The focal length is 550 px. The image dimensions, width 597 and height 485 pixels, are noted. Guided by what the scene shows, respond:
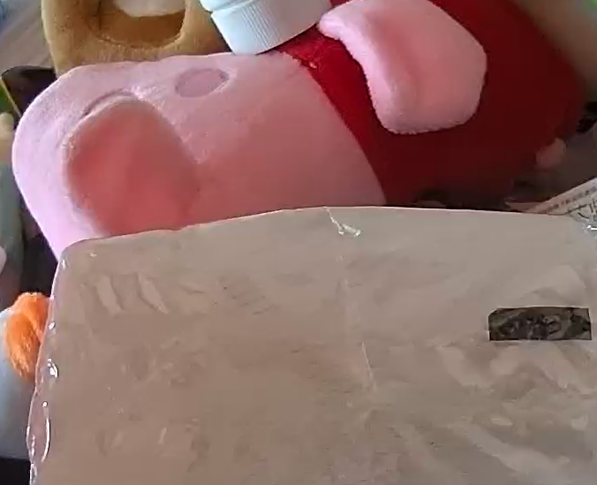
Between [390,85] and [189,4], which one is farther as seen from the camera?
[189,4]

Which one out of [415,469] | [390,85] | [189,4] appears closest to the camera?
[415,469]

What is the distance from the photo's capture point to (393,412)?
64 millimetres

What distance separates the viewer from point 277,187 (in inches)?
5.16

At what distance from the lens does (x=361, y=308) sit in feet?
0.23

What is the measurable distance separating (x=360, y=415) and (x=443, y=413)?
10 millimetres

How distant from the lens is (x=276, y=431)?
0.217 ft

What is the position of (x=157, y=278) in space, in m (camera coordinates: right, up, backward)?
(-0.021, -0.005, -0.081)

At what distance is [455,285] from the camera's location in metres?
0.07

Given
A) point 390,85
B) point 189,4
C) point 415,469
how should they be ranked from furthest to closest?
point 189,4
point 390,85
point 415,469

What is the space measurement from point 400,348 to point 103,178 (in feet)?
0.26

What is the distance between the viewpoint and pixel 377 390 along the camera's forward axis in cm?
6.6

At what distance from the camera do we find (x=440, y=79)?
0.438 feet

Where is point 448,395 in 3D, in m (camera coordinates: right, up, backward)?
(0.018, -0.019, -0.063)

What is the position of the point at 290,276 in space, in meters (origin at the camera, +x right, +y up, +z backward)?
(-0.001, -0.005, -0.076)

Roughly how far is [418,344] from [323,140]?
80 millimetres

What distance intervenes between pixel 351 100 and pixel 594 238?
0.270 ft

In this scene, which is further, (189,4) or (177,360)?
(189,4)

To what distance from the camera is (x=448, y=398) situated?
0.06 meters

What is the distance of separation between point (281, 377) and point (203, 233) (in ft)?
0.09

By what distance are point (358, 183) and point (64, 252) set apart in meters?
0.08

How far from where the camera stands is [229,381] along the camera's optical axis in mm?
71
